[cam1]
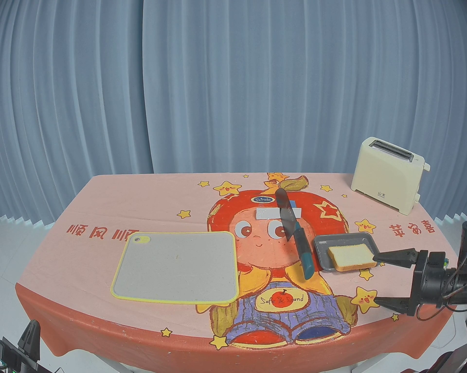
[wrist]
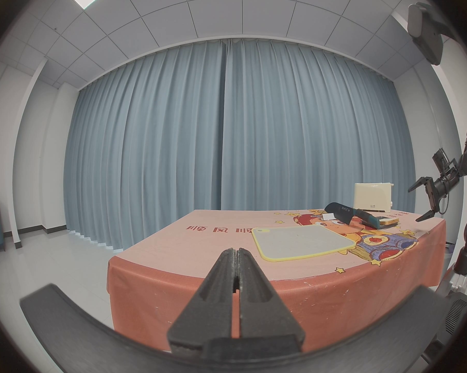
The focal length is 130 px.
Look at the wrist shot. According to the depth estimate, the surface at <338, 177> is 1.161 metres from the camera.
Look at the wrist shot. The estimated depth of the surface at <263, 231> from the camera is 0.399 metres.
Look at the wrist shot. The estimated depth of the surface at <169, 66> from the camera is 1.166 metres.
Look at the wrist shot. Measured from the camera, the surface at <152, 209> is 1.228 metres away.
